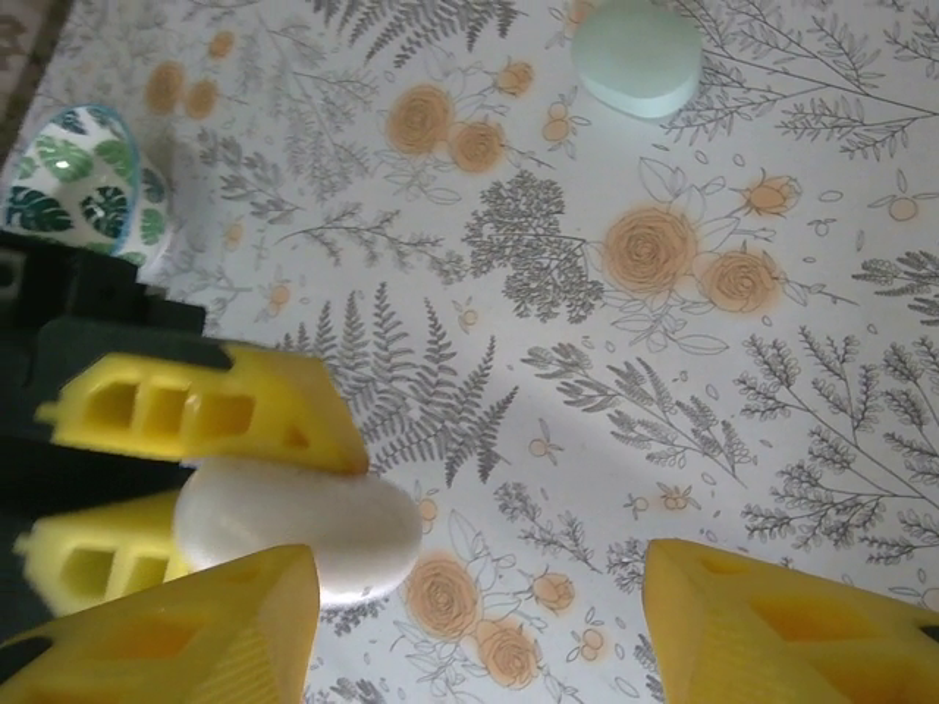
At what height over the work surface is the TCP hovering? 176mm
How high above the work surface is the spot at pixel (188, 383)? 179mm
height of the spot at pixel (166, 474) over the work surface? 146mm
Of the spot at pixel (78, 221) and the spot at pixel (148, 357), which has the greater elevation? the spot at pixel (148, 357)
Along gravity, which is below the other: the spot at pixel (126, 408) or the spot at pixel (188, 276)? the spot at pixel (188, 276)
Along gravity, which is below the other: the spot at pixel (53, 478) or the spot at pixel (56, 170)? the spot at pixel (56, 170)
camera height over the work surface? 266mm
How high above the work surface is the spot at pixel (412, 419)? 0mm
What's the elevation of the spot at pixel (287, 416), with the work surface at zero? 169mm
